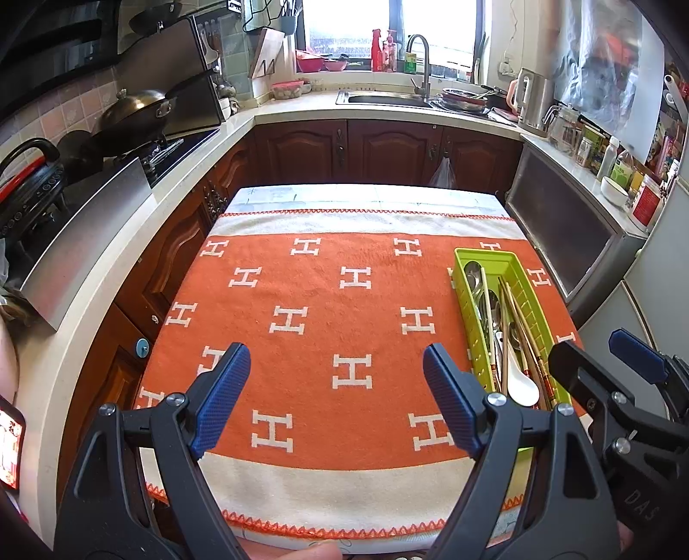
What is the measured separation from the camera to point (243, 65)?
2.645ft

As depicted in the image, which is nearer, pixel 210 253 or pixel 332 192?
pixel 210 253

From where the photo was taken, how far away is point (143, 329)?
1.281 feet

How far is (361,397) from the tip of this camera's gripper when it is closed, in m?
0.18

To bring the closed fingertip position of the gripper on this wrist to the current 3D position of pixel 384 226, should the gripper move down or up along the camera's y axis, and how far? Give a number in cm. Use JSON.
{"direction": "up", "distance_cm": 11.7}

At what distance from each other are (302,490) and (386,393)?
0.480ft

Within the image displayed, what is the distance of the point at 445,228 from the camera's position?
486 millimetres

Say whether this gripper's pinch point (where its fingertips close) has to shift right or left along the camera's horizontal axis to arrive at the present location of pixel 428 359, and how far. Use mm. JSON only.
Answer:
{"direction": "right", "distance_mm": 41}

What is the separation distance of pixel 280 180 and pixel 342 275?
0.78 meters

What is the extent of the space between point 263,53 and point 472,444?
4.014 ft

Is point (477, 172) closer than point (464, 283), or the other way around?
point (464, 283)

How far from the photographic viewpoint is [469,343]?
309 millimetres

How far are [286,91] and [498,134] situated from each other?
0.96 m

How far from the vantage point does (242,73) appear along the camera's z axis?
2.733 feet

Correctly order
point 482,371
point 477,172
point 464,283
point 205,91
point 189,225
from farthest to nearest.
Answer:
1. point 477,172
2. point 205,91
3. point 189,225
4. point 464,283
5. point 482,371

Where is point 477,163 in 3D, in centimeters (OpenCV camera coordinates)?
(58.3, -44.8, 92.8)

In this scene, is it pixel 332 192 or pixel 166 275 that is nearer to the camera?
pixel 166 275

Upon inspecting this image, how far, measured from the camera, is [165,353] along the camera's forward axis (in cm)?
30.5

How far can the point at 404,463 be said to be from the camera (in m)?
0.22

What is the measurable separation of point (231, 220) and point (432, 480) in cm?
55.6

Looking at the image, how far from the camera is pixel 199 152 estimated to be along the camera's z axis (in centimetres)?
58.4

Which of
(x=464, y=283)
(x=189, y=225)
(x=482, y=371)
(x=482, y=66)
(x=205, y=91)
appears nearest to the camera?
(x=482, y=371)

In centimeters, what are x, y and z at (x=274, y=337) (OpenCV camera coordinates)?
(-8.2, 8.8, 33.1)

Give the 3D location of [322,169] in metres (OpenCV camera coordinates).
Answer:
(-0.059, -0.401, 1.002)

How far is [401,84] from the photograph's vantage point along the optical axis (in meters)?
1.15

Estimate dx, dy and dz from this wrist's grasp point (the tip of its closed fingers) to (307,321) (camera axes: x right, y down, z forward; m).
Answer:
(-0.040, 0.034, 0.219)

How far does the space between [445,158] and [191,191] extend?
904 mm
